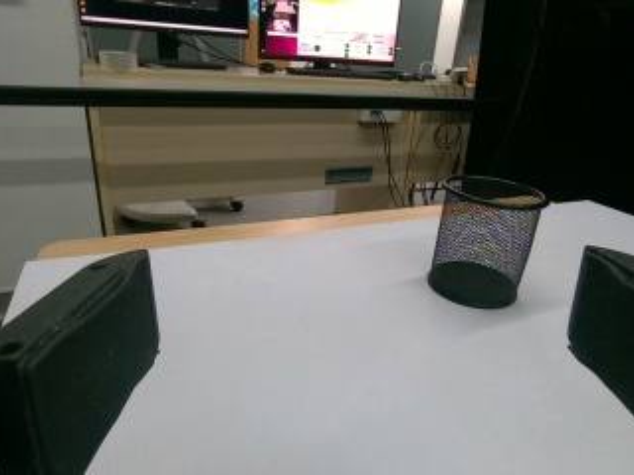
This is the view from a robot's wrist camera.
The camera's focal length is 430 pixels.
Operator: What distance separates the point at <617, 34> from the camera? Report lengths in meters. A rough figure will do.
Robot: 1.33 meters
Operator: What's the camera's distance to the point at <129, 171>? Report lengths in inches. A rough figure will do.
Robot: 55 inches
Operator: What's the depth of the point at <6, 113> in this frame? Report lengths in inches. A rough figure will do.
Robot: 46 inches
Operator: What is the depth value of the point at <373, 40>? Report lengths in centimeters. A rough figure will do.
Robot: 185 centimeters
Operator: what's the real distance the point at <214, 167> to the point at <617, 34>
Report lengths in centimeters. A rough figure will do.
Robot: 136 centimeters
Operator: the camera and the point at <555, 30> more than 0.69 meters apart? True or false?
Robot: True
